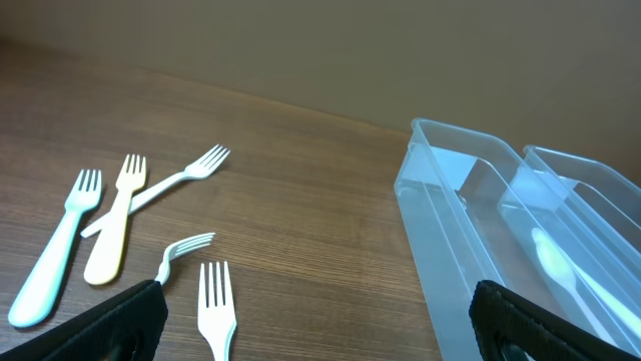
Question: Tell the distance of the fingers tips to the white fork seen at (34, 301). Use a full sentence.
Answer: The separation between the fingertips and the white fork seen at (34, 301) measures 23.0 cm.

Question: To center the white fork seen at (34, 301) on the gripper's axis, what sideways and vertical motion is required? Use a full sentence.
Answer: In the gripper's frame, pointing the fingers straight at the white fork seen at (34, 301) calls for a shift of 19.1 cm to the left and 9.4 cm down.

